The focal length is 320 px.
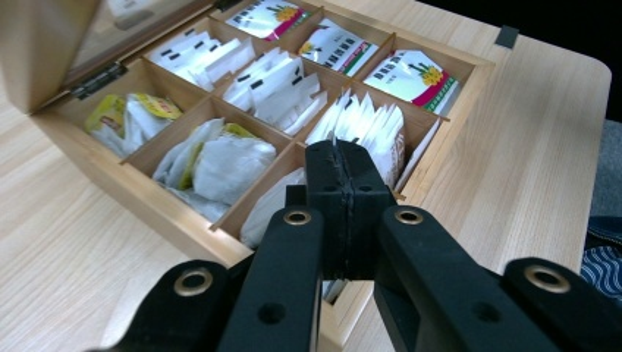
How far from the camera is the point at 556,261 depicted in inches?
9.11

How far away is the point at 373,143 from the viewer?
7.84 inches

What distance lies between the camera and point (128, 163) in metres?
0.177

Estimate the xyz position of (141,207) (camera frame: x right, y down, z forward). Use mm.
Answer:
(-101, 19, 191)

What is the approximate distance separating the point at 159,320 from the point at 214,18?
0.270 m

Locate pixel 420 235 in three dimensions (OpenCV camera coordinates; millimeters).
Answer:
(25, 14, 73)

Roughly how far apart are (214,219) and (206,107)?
7.8 centimetres

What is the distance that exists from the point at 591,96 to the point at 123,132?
45.3 centimetres

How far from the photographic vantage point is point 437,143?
7.60 inches

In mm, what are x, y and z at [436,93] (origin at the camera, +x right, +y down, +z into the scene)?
(95, -61, 236)

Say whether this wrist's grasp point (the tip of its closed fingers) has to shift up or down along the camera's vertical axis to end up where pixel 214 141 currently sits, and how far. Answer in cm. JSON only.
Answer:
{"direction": "up", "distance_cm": 2.7}

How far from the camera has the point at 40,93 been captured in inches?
7.05

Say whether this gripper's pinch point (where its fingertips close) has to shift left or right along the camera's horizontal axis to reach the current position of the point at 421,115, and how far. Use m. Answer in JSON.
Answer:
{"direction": "right", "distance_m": 0.064}

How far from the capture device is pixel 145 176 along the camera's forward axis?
0.172 m

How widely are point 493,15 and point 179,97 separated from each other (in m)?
0.550

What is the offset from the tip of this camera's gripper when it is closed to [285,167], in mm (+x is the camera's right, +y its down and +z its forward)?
(-25, -11, 80)

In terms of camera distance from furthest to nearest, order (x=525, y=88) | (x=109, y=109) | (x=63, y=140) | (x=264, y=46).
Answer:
(x=525, y=88) > (x=264, y=46) > (x=109, y=109) > (x=63, y=140)

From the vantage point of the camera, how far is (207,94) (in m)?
0.212

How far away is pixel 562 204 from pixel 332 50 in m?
0.227

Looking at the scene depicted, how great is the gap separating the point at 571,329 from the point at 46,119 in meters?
0.256

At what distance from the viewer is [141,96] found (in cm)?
22.5

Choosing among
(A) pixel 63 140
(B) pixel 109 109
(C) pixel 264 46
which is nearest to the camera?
(A) pixel 63 140

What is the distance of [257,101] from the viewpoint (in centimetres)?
21.4

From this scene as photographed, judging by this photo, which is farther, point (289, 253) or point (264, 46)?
point (264, 46)

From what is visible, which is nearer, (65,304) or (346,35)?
(65,304)

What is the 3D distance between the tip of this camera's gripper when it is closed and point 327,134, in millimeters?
91

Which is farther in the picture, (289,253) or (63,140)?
(63,140)
